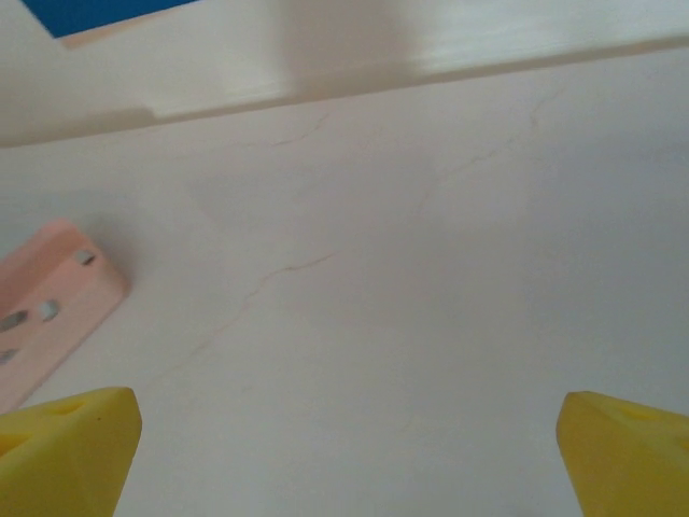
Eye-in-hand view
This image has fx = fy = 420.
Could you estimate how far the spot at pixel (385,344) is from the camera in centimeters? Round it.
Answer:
31 centimetres
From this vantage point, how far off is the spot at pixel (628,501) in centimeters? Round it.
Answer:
7 centimetres
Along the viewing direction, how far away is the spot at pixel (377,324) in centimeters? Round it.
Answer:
32 centimetres
